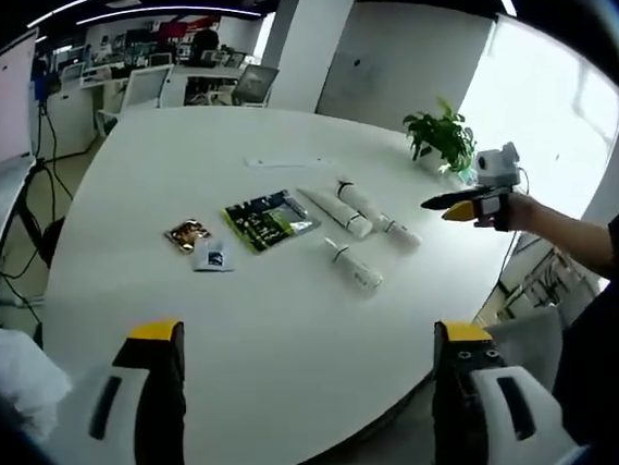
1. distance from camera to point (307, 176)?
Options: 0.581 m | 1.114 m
0.581 m
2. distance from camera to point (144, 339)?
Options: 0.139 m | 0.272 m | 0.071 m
0.071 m
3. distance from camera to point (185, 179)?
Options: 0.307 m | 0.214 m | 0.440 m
0.440 m
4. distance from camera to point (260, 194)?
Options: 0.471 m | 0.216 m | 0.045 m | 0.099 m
0.471 m
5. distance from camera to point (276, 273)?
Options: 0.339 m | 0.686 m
0.339 m
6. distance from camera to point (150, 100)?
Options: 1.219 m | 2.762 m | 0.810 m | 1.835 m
1.219 m
